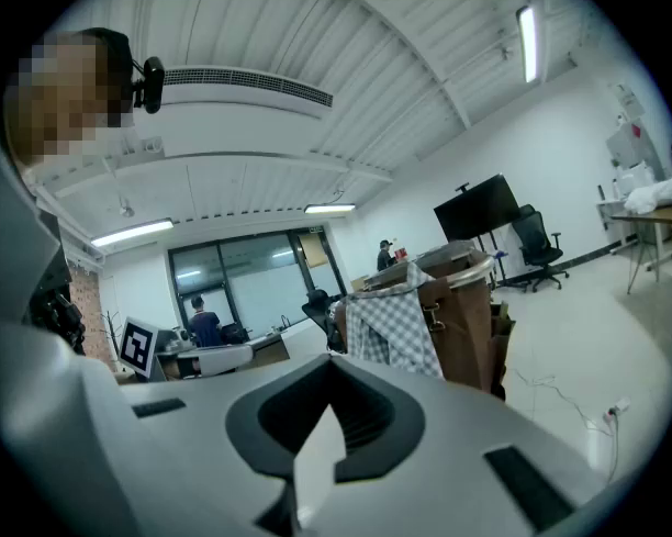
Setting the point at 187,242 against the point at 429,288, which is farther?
the point at 187,242

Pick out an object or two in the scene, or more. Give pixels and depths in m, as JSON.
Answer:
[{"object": "cloth", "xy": [394, 326], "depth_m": 0.299}]

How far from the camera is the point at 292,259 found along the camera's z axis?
3.808 meters

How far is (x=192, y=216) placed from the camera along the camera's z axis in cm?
227.5

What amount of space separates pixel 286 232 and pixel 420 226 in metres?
3.057

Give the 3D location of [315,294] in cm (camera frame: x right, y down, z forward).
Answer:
(-25.4, 33.1, 204.3)

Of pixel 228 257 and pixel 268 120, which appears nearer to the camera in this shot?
pixel 268 120

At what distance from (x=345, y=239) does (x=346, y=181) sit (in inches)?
59.39

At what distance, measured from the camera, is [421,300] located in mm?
298

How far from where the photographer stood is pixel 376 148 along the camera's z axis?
2433 millimetres

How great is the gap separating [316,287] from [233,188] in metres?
2.703

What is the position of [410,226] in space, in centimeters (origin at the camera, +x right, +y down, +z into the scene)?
(161.1, -90.7, 337.9)

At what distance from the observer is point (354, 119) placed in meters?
1.716

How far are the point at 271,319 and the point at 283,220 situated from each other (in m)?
2.116

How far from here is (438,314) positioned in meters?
0.291

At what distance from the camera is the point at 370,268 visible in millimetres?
4443

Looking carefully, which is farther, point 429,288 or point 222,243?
point 222,243

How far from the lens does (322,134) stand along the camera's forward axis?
1.838 meters
